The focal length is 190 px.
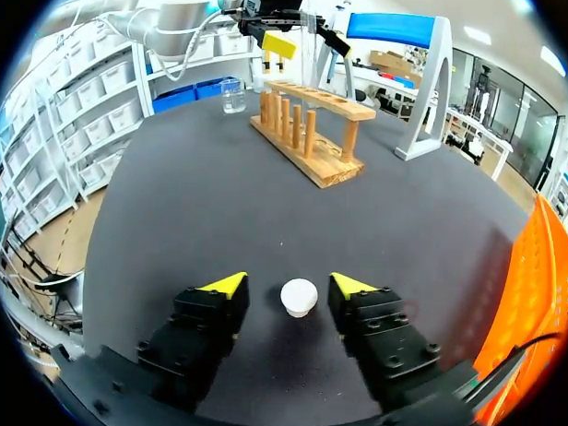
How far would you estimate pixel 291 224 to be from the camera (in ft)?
0.584

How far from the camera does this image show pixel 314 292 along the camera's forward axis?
0.106 metres

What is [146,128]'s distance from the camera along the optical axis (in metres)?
0.438

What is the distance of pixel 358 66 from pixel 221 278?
2.585m

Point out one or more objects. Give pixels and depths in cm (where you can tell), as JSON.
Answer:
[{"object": "glass beaker", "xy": [233, 98]}, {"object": "small white stopper", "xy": [299, 296], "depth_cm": 10.5}, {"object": "rack", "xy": [309, 128], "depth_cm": 20.2}]

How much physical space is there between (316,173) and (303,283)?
0.132 m

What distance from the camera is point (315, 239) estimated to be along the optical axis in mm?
165

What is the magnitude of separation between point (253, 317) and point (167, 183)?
0.210 meters

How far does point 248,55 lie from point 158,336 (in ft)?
6.514

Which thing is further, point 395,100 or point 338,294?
point 395,100

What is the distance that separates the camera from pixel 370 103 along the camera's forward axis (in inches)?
92.21

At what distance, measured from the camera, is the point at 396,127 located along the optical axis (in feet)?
1.203

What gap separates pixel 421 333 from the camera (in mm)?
96

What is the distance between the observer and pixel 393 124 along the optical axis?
1.257 ft

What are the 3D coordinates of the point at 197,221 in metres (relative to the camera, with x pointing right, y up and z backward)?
(-0.086, -0.009, -0.182)

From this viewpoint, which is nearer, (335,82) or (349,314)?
(349,314)

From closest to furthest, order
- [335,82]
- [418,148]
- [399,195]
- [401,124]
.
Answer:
[399,195], [418,148], [401,124], [335,82]

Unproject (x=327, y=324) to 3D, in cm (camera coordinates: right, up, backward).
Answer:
(2.9, -7.6, -11.5)
